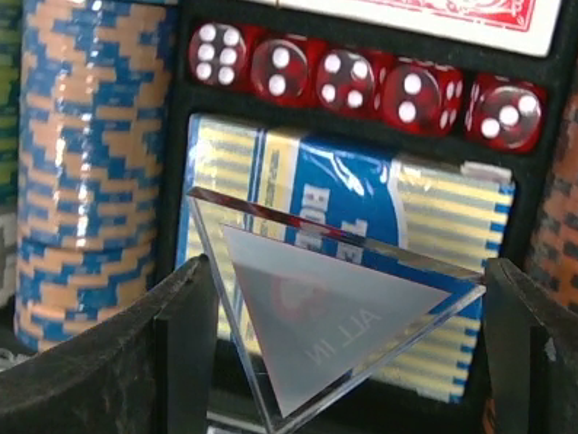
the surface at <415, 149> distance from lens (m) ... 0.168
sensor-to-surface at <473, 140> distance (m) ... 0.159
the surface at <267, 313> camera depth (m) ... 0.155
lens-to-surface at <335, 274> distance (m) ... 0.149
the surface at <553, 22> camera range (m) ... 0.144
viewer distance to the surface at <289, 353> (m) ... 0.156
